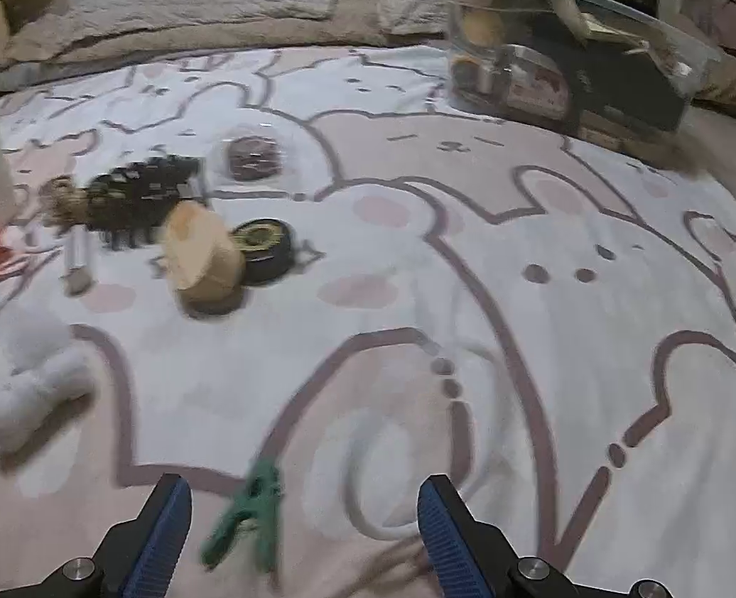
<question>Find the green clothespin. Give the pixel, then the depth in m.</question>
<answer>(250, 518), 0.158 metres</answer>
